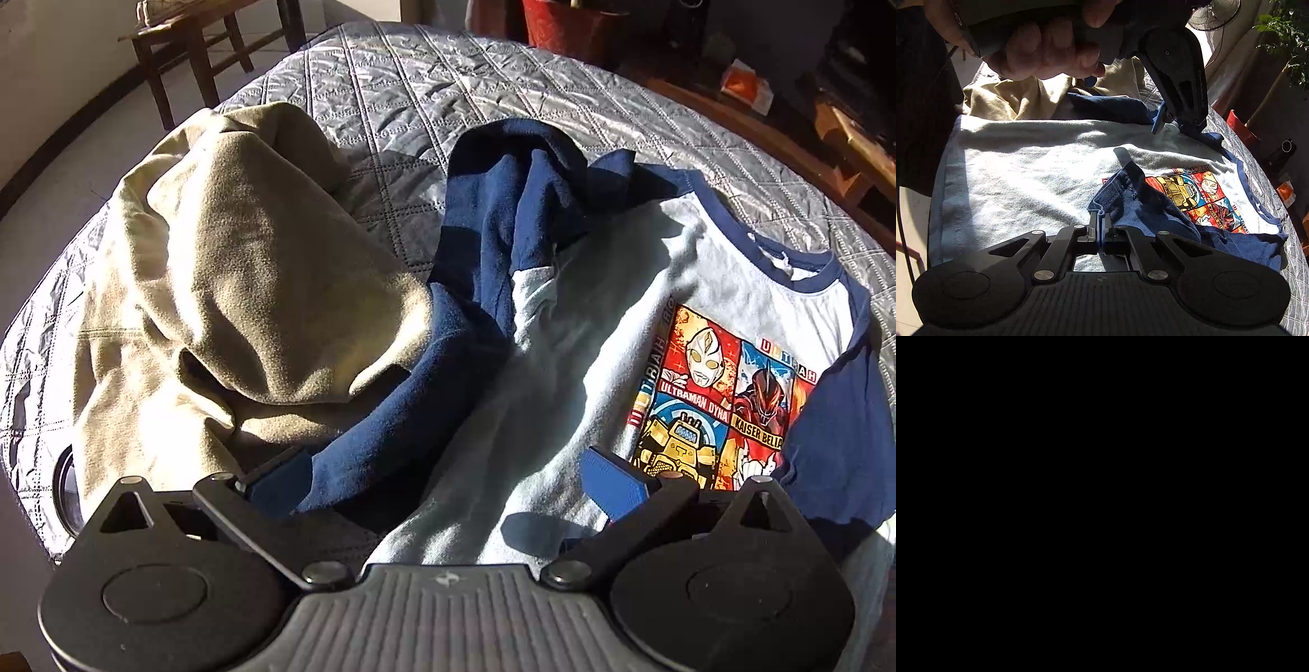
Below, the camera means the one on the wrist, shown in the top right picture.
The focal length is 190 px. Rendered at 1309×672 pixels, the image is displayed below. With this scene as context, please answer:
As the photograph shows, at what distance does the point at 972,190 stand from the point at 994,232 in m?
0.047

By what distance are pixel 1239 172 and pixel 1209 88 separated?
0.927 meters

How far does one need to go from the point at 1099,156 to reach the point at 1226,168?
26.0 cm

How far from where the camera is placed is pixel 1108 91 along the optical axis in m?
0.278

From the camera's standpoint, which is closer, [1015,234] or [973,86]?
[1015,234]

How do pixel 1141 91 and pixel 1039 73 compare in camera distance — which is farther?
pixel 1141 91

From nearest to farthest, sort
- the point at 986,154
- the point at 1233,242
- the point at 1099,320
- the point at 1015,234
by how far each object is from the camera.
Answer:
the point at 1099,320 < the point at 1015,234 < the point at 986,154 < the point at 1233,242

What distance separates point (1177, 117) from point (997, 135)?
181 millimetres

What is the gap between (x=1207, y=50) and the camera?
33.63 inches

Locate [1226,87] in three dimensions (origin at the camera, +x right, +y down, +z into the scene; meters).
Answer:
(0.728, -0.503, 0.875)

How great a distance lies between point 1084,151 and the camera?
21.9 cm

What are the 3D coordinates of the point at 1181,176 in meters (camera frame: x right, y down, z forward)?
(0.109, 0.004, 0.250)

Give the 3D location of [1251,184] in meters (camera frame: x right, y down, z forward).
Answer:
(0.333, 0.023, 0.336)

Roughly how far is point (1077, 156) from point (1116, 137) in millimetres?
64

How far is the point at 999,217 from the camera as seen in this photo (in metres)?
0.138

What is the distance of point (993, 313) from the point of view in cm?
3.5

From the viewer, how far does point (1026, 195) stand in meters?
0.160

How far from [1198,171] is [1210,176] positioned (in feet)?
0.086

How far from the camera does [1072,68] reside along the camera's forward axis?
99 millimetres

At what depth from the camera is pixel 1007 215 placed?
5.60 inches

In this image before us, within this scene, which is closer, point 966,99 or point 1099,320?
point 1099,320

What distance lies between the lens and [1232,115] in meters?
0.824

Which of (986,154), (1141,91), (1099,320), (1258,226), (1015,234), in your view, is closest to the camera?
(1099,320)
